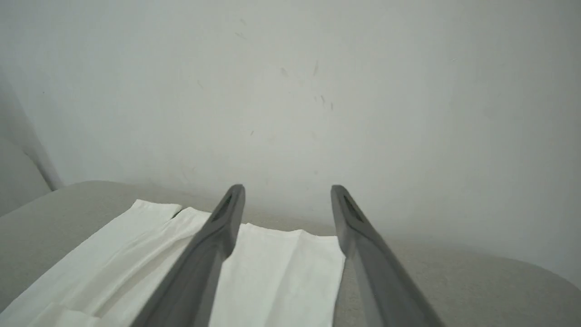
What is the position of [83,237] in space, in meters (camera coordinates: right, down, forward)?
(-0.339, 0.124, 0.353)

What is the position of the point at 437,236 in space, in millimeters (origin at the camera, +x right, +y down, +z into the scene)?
(339, 169, 503)

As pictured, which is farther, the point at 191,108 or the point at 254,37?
the point at 191,108

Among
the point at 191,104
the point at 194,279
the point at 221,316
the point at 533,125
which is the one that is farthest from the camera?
the point at 191,104

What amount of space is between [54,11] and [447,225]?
44.67 inches

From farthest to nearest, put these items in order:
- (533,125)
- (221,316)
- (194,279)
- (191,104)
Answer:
(191,104)
(533,125)
(221,316)
(194,279)

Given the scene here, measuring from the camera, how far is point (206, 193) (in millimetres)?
685

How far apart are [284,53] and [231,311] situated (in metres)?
0.428

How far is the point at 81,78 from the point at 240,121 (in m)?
0.532

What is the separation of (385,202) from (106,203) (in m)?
0.596

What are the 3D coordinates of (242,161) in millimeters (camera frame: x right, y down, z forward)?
(-123, -3, 588)

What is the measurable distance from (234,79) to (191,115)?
166 mm

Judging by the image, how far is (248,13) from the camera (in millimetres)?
420

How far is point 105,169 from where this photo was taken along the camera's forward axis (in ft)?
2.676

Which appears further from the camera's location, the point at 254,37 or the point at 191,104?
the point at 191,104

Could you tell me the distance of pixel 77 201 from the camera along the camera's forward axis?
44.4cm

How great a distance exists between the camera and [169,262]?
12.26 inches

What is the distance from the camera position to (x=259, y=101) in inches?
19.48

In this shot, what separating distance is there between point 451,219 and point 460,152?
0.156 metres

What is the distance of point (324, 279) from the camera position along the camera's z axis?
0.948ft

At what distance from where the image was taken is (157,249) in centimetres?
32.7

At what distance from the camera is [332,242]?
34.8 cm

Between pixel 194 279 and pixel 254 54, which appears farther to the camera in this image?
pixel 254 54
